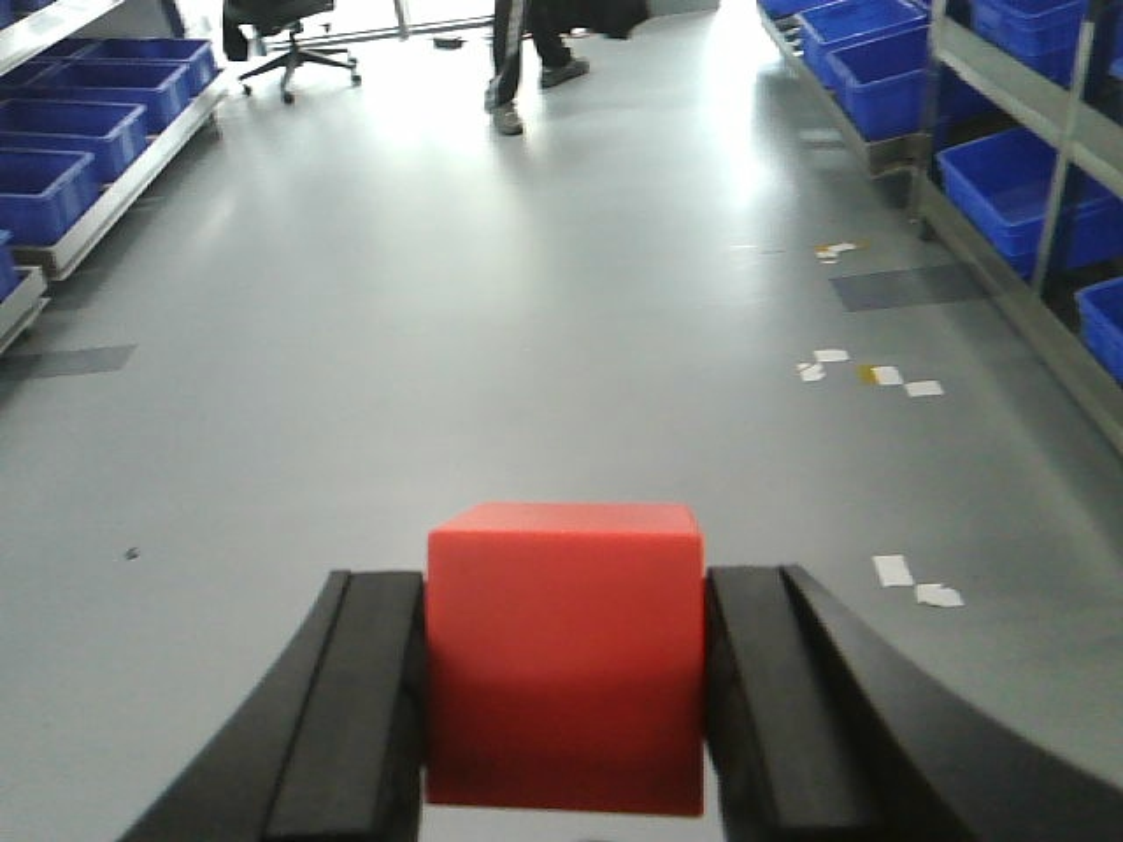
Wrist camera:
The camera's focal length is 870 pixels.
the red cube width estimate: 0.033 metres
more distant: the red cube or the deep blue crate @ (x=1001, y=174): the deep blue crate
